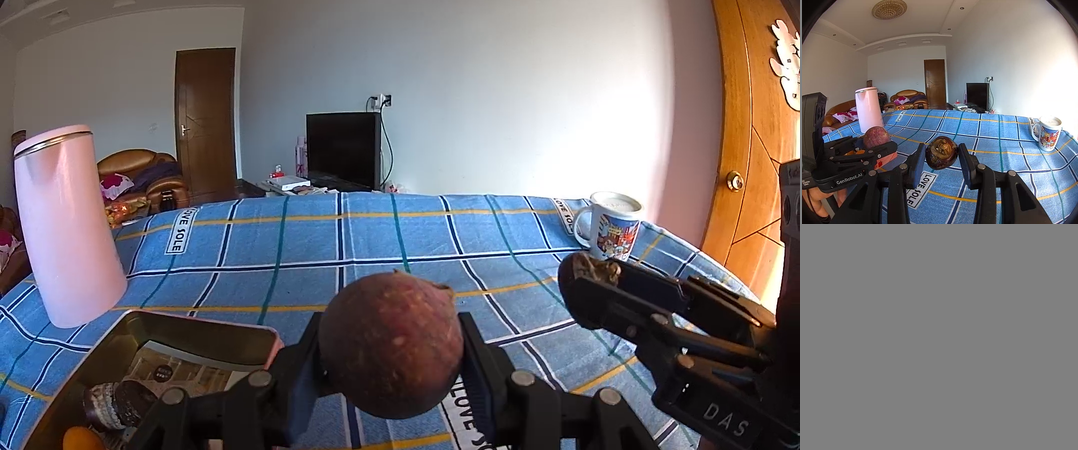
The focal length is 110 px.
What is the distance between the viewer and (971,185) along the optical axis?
0.213ft

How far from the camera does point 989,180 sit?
59mm

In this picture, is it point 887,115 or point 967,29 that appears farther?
point 967,29

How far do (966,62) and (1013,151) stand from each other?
258.3cm

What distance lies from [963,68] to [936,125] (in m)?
2.60

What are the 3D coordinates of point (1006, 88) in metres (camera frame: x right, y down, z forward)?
(0.899, -0.424, 1.229)

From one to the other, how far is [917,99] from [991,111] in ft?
8.82

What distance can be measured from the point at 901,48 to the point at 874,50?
3.941ft

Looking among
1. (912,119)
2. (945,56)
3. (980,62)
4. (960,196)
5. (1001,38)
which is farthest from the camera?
(945,56)

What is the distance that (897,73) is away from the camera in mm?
3826

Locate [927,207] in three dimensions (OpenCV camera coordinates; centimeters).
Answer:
(-2.4, 14.9, 13.0)

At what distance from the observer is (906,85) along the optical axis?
4.05m

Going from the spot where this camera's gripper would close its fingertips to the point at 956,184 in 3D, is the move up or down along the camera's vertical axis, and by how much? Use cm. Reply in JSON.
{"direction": "down", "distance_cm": 9.2}

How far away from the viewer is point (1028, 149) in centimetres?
23.6

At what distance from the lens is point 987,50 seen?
55.09 inches

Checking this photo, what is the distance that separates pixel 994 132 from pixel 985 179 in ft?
1.06

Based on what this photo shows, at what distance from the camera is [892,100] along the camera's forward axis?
3.71 meters

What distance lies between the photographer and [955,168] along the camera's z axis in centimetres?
22.6

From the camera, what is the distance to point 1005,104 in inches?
51.62

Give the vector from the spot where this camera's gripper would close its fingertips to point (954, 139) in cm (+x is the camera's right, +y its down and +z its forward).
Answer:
(4.3, 3.4, 22.3)

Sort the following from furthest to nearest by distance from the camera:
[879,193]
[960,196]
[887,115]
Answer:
1. [887,115]
2. [960,196]
3. [879,193]

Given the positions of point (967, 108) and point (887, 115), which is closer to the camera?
point (887, 115)

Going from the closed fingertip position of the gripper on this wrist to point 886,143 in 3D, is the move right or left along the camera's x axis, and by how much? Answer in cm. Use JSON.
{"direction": "left", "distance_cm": 8.1}

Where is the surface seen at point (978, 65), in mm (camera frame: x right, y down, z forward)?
(735, -1053, 1813)

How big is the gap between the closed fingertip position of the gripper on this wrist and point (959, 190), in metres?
0.11

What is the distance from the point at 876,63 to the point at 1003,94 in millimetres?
4712

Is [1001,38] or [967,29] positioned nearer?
[1001,38]
